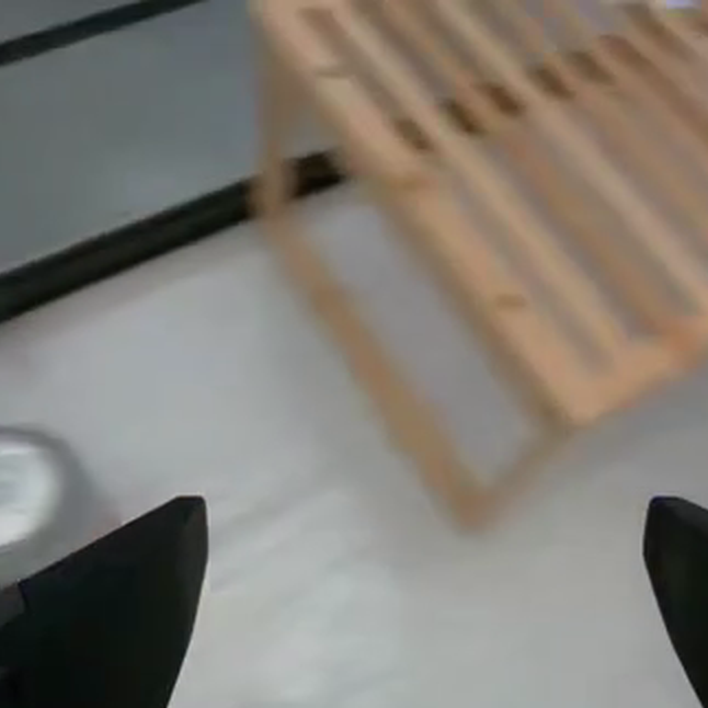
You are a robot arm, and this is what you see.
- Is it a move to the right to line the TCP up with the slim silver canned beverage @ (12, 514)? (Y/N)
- N
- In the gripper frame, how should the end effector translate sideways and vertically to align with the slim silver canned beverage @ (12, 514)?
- left by 5.5 in, down by 2.9 in
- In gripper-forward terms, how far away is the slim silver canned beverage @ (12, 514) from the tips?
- 5.4 in
